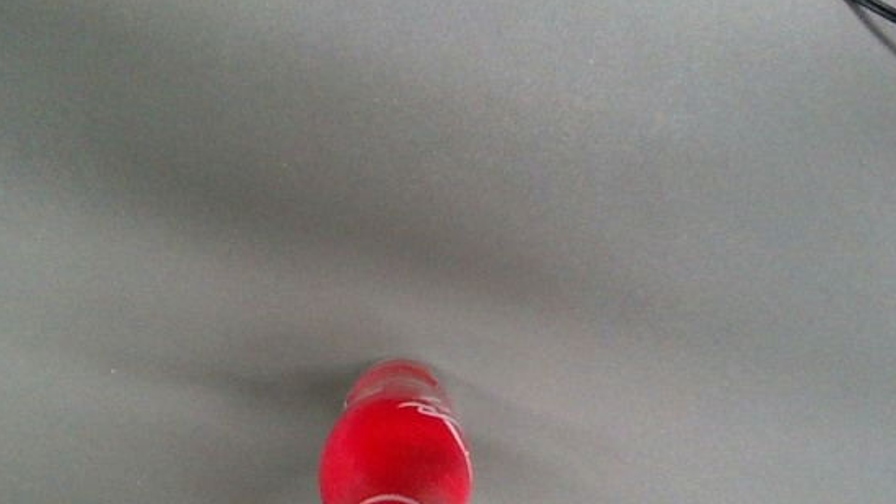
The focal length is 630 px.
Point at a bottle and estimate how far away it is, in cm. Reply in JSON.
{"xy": [396, 460], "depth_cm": 18.0}
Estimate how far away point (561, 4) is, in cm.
29.5
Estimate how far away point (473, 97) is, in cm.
29.8
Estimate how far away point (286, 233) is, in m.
0.300
